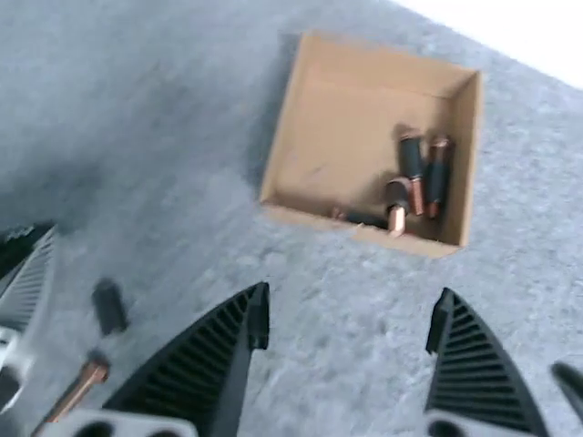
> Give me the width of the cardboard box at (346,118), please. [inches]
5.9 in
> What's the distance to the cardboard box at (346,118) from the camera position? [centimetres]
36.7 cm
